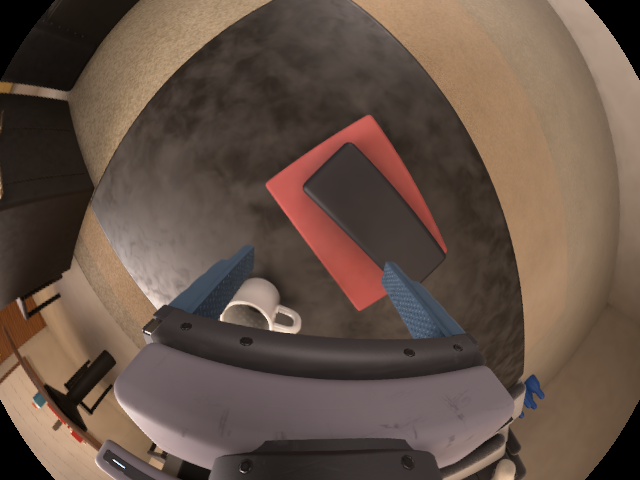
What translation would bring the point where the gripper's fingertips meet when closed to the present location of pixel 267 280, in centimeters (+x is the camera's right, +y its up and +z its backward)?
(-7.8, -3.5, -10.4)

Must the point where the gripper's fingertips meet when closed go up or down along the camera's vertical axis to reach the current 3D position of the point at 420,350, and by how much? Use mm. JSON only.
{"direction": "down", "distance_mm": 17}

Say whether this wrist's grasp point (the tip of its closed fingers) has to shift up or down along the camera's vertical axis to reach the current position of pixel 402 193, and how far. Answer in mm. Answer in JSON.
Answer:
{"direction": "up", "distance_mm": 83}

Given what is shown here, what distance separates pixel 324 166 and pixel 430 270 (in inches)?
7.41

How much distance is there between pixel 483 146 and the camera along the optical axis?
0.630 meters

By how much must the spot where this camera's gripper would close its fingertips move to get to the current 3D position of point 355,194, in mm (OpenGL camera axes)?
(40, 75, -26)

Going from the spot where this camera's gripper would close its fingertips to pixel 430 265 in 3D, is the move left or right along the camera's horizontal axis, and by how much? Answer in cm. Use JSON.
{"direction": "right", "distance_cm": 14.5}

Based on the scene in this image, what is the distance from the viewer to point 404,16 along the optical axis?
0.484 m

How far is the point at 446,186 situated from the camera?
0.274m

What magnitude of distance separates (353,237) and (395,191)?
0.073 metres

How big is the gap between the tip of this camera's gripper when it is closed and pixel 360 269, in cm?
9.1

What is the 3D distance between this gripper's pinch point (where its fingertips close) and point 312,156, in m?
0.129

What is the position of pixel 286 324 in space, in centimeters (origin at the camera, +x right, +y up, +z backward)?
(-5.5, -13.8, -33.1)

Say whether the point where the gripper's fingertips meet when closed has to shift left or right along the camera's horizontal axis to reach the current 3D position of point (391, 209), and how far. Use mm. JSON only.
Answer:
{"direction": "right", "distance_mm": 83}

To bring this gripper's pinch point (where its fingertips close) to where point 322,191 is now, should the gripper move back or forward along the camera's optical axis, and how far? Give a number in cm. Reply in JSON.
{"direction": "forward", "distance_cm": 2.5}

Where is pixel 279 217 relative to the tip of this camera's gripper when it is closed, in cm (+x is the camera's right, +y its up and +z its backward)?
(-5.4, 5.5, -7.9)

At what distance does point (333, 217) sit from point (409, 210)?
0.299ft

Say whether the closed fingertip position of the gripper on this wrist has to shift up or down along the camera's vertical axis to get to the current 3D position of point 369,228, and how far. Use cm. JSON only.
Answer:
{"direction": "up", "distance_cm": 3.8}

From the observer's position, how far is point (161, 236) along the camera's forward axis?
0.291m

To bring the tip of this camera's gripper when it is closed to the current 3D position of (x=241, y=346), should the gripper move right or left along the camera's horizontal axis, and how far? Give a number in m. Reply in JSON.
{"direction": "left", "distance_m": 0.026}
